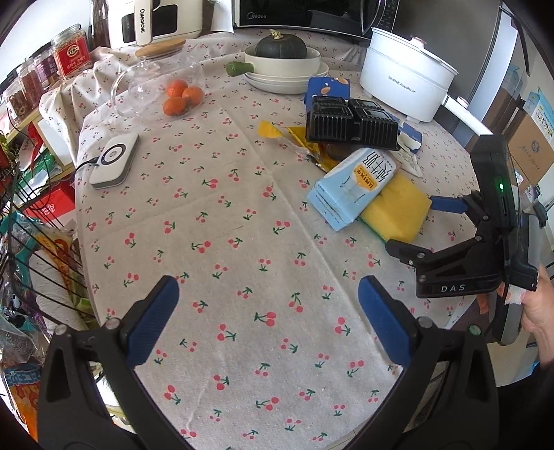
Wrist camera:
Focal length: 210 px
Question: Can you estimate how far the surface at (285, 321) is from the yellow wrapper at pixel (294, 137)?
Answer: 20.7 cm

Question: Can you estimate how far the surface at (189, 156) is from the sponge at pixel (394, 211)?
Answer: 24.7 cm

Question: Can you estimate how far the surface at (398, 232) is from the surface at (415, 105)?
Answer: 35.6 cm

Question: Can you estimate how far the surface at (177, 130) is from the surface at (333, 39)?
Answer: 48.3 cm

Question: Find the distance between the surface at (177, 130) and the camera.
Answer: 27.6 cm

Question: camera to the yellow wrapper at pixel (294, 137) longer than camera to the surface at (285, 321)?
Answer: yes

